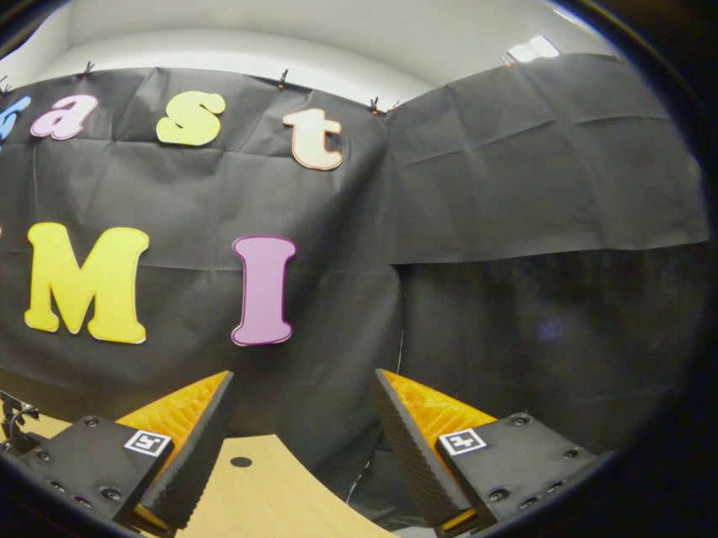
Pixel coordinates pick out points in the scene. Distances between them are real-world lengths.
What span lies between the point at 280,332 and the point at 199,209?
0.47m

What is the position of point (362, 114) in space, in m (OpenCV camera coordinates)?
(0.054, -0.808, 1.073)

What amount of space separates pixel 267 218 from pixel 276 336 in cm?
39.9

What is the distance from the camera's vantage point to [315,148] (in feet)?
2.94

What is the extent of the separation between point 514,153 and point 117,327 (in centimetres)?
120.7

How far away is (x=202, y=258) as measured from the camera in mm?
645

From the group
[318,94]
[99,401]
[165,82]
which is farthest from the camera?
[318,94]

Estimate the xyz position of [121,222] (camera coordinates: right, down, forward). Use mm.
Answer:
(-627, -144, 509)

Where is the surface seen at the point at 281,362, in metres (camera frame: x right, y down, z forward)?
(-0.224, 0.324, 0.753)

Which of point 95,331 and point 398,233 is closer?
point 95,331

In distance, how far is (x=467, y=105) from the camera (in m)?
0.74

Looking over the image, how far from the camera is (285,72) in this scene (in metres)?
0.89

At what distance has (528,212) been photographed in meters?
0.59

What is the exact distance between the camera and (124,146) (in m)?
0.51

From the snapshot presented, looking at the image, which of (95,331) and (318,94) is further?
(318,94)

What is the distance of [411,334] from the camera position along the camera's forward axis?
940 millimetres

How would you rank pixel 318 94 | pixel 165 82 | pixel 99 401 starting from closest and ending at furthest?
pixel 99 401
pixel 165 82
pixel 318 94

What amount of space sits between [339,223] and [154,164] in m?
0.64

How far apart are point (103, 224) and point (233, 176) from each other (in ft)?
1.43

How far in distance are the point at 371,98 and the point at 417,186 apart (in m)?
0.76

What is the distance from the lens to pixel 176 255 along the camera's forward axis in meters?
0.60

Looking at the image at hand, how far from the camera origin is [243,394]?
0.68 meters
